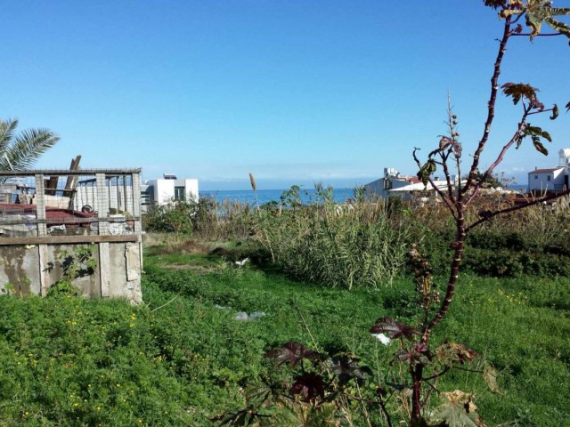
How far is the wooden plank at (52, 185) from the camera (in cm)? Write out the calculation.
Edge pixels: (51, 175), (51, 195)
Physical size ≈ 35.9 cm
Size in the image = 195 - 175 = 20 px
Focal length ≈ 540 px
Distance = focal length · physical size / size in the image = 540 · 35.9 / 20 = 969.3 cm
